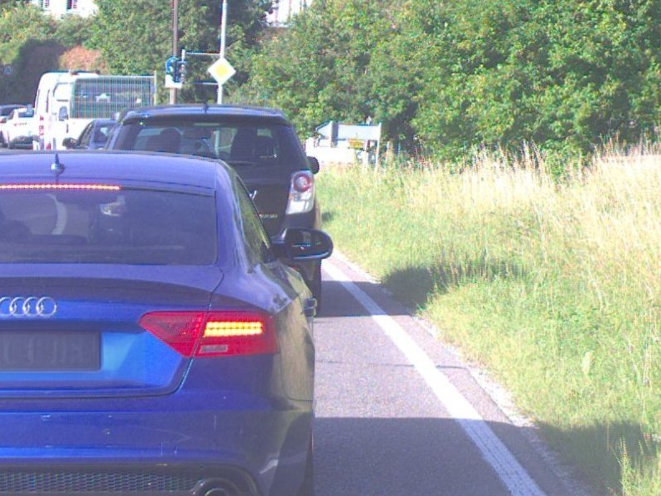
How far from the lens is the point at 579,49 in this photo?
46.7 m

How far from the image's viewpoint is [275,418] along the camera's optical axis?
898 centimetres

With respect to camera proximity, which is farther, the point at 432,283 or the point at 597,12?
the point at 597,12

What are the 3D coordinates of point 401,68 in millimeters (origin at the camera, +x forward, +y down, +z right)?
(79028, -4945, 1953)

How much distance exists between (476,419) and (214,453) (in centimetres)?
571

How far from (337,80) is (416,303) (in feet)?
186

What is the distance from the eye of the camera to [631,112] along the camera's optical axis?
50.5m

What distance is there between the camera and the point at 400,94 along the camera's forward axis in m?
79.3

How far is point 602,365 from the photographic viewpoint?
15802mm

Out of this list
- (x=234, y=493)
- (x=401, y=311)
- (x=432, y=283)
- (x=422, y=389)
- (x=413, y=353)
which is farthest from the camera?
(x=432, y=283)

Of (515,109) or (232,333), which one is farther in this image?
(515,109)

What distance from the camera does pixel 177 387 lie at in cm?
888

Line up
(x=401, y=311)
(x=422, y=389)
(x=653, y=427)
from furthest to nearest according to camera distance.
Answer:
(x=401, y=311), (x=422, y=389), (x=653, y=427)

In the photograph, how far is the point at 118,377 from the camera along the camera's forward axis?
898cm

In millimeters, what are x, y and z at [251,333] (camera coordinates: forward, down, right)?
(9017, 268, -247)

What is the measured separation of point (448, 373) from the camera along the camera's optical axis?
16.9m

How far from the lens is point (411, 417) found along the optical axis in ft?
48.1

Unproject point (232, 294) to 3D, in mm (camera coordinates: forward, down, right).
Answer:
(8985, 145, -307)

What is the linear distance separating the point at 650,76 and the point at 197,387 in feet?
130

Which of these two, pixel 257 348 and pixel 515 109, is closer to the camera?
pixel 257 348

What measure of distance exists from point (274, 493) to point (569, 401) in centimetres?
590

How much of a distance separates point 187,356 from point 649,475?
9.30 ft

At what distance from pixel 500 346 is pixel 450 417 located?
361cm
